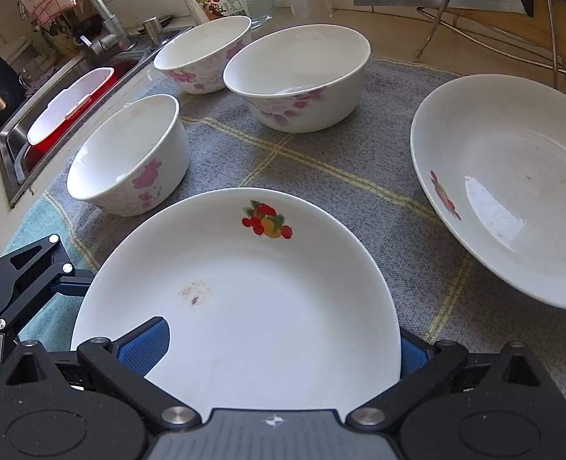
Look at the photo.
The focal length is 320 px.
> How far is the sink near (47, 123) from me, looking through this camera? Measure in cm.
49 cm
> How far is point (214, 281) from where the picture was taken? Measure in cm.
17 cm
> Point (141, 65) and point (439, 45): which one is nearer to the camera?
Point (439, 45)
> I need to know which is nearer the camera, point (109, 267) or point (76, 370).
Point (76, 370)
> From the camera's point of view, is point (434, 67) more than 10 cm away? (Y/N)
Y
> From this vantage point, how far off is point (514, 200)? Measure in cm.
16 cm
